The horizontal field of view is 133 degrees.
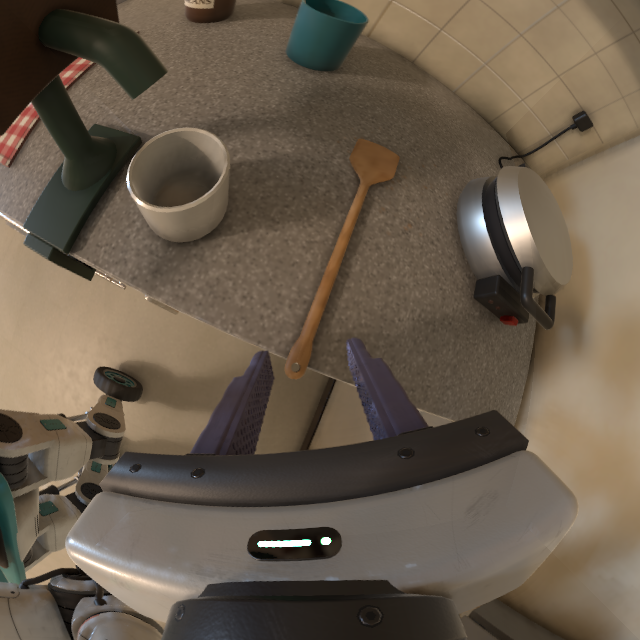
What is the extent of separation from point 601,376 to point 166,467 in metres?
0.51

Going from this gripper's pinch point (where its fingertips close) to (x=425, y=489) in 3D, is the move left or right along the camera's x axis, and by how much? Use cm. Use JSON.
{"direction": "right", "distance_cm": 3.2}

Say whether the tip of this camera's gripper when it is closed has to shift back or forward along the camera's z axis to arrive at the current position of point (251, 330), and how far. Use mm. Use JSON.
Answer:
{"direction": "forward", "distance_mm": 32}

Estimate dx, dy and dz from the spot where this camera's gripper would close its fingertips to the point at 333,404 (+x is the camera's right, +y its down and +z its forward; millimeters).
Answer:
(63, 312, 870)

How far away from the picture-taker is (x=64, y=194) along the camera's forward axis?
0.557 ft

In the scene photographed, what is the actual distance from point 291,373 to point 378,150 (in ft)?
0.93

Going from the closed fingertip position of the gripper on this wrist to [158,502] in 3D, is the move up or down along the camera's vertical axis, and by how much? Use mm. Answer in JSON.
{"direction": "down", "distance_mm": 18}

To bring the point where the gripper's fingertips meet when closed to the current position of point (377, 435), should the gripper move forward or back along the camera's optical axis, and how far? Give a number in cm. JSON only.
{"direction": "back", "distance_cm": 9.8}

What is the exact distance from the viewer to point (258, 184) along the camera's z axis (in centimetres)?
24.9

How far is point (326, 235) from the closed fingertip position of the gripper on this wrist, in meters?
0.13

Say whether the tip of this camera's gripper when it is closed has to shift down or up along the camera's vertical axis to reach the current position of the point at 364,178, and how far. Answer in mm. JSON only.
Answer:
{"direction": "up", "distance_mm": 191}

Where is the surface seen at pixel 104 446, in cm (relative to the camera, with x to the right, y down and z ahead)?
(-55.3, 32.5, 49.9)

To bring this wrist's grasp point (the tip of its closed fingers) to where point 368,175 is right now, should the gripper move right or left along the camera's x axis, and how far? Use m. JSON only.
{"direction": "right", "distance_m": 0.064}

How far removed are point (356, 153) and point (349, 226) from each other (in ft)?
0.36

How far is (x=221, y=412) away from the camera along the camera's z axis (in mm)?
118

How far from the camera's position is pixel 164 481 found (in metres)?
0.06

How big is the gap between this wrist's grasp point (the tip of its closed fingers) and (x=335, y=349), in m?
0.06

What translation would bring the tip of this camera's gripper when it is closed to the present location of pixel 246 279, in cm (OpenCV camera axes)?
(-5.8, -6.6, 3.4)

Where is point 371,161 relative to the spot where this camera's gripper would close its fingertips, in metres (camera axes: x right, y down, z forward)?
(0.070, -0.220, 0.082)

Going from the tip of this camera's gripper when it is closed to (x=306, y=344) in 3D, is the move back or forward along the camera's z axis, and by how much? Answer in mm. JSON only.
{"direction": "forward", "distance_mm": 35}
